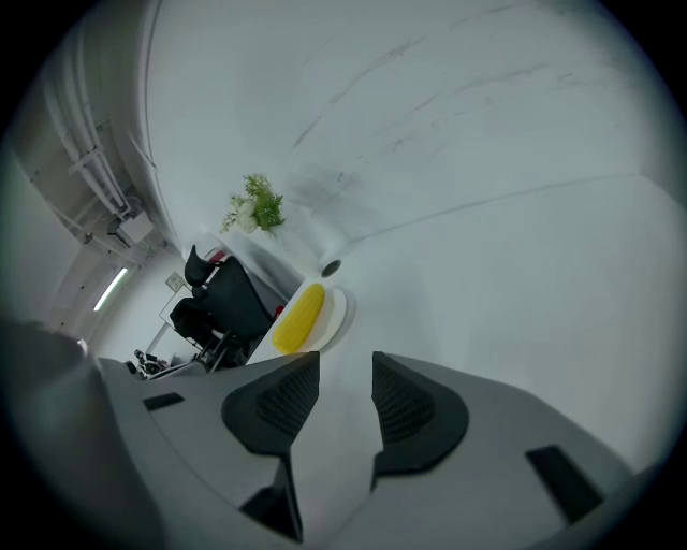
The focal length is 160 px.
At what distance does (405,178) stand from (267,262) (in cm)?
91.5

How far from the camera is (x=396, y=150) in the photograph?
282 mm

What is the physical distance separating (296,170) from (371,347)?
1.567 ft

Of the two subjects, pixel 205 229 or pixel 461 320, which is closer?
pixel 461 320

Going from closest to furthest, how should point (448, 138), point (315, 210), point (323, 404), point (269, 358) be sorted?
point (323, 404)
point (448, 138)
point (269, 358)
point (315, 210)

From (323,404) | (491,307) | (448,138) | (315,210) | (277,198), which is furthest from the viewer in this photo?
(315,210)

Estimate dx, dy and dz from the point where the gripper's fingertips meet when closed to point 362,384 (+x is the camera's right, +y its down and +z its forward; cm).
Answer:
(2.6, 8.0, 6.8)

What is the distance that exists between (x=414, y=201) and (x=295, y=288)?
925mm

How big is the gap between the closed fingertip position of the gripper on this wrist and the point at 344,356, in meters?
0.135

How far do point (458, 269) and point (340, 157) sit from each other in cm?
34.8

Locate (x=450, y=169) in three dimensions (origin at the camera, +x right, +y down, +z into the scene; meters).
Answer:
(0.209, -0.210, 0.261)

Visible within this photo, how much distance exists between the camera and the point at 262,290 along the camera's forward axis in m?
1.272

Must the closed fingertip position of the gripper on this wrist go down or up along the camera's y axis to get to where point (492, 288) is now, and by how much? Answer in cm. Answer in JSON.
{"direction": "up", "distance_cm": 3.6}

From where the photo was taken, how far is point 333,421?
15.4cm

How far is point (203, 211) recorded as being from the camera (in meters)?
0.861

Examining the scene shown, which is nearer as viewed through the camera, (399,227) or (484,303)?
(484,303)

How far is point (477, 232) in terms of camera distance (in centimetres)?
22.3

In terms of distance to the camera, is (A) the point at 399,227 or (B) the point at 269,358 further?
(A) the point at 399,227

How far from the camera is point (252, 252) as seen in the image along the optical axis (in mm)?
968

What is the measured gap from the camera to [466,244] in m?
0.223

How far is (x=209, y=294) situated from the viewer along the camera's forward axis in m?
1.122

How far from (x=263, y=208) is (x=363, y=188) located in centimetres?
25.2

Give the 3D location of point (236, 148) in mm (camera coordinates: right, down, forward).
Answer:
(-375, -429, 412)

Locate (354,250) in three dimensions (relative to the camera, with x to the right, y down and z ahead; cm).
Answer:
(2.4, -6.7, 46.5)

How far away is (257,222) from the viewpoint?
1.178ft

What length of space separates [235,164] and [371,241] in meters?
0.577

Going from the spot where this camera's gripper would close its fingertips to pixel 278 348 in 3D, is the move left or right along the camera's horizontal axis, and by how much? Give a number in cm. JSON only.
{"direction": "left", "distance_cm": 11.8}
